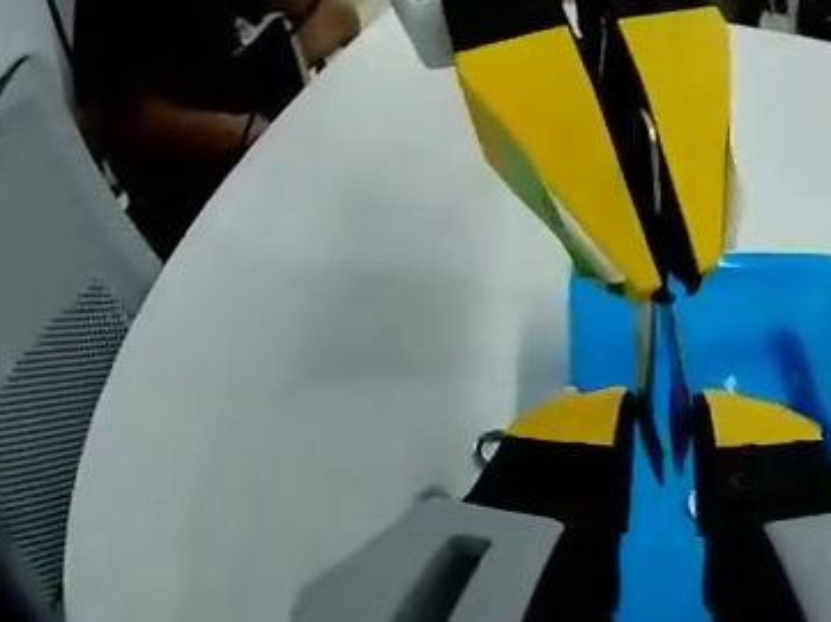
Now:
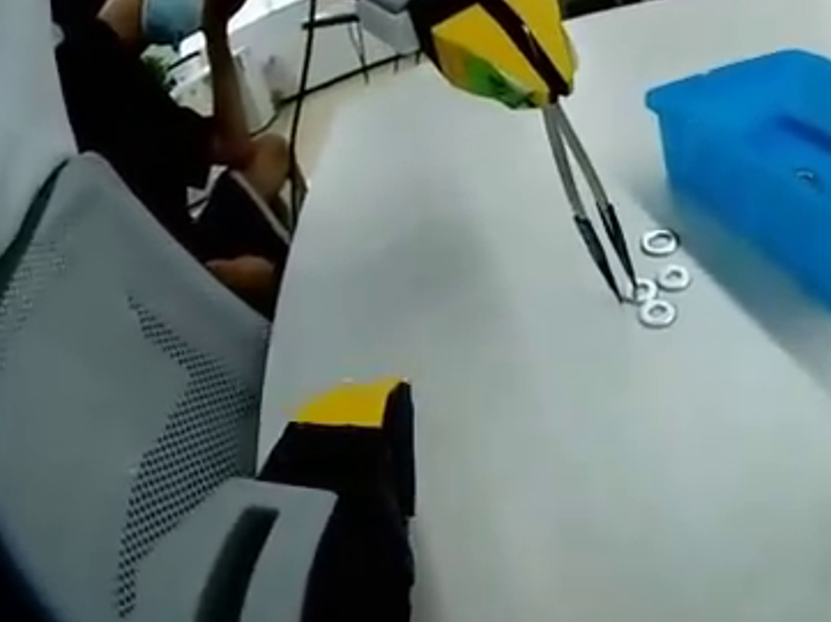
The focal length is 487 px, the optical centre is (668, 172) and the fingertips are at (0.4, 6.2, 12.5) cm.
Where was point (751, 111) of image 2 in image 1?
[755, 318]
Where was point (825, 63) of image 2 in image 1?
out of view
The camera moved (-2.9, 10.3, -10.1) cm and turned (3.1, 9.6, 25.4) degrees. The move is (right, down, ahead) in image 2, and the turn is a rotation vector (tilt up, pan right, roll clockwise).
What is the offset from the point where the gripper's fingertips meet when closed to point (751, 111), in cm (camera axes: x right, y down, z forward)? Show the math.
In image 1: (755, 318)
Lens distortion: small
With the camera's turn undone = (755, 318) rotated by (-3.1, -9.6, -25.4) degrees = (735, 309)
Disparity in y = 309 - 111 = 198 px
Pixels from centre = 309 - 172 = 137 px
Depth = (focal length * move down - pixels from centre * move ahead) / disparity = (487 * 10.3 - 137 * (-10.1)) / 198 = (5016.1 - (-1383.7)) / 198 = 6399.8 / 198 = 32.3 cm
Right of the camera = (x - centre x) * depth / focal length = (751 - 668) * 32.3 / 487 = 5.5 cm
Down from the camera = (y - centre y) * depth / focal length = (111 - 172) * 32.3 / 487 = -4.0 cm
Offset = (right, down, depth) - fingertips = (5.5, -4.0, 32.3) - (0.4, 6.2, 12.5) = (5.1, -10.2, 19.8) cm
If I closed now, would that point be between the fingertips? no
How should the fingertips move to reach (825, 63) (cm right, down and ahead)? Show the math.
In image 1: out of view, so can't triangulate
Estimated depth ≈ 30.0 cm
Right of the camera ≈ 10.2 cm
Down from the camera ≈ -7.1 cm
Offset = (right, down, depth) - fingertips = (10.2, -7.1, 30.0) - (0.4, 6.2, 12.5) = (9.8, -13.3, 17.5) cm
If I closed now, would that point be between the fingertips? no
